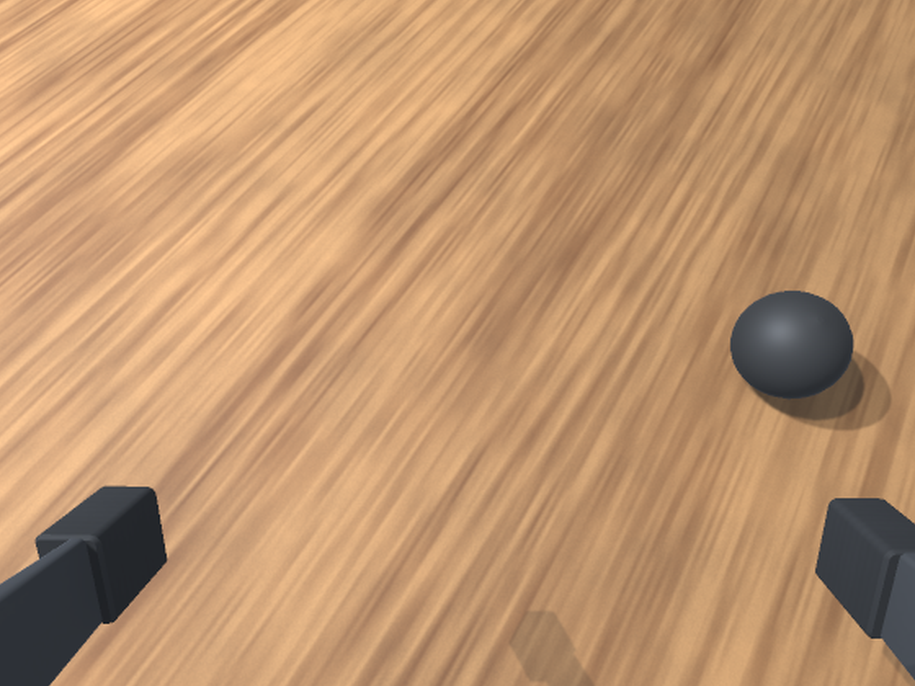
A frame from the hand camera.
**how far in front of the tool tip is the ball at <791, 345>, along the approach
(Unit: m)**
About 0.116 metres, forward only.

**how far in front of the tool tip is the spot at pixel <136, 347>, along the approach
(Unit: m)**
About 0.140 metres, forward only.

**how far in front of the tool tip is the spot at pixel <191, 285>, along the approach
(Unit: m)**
About 0.160 metres, forward only.

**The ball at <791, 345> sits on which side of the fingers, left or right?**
It's right for the ball at <791, 345>.

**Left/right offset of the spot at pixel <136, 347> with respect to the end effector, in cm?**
My estimate is 14.7 centimetres to the left.

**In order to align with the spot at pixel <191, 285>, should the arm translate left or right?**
It's left for the spot at pixel <191, 285>.

